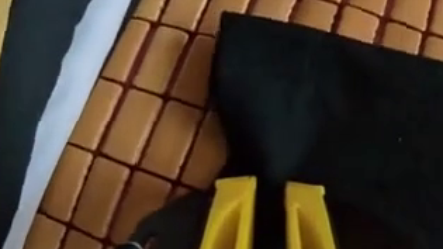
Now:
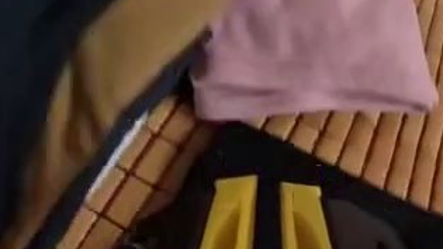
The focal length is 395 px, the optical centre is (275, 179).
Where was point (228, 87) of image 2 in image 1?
out of view
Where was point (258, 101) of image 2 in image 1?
out of view
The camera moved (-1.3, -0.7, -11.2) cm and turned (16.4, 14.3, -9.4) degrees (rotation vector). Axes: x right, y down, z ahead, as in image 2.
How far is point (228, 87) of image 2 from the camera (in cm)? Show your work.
Same point in image 1: out of view, so can't triangulate
Estimated depth ≈ 31.1 cm
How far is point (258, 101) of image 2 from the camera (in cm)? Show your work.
Same point in image 1: out of view, so can't triangulate
Estimated depth ≈ 32.3 cm
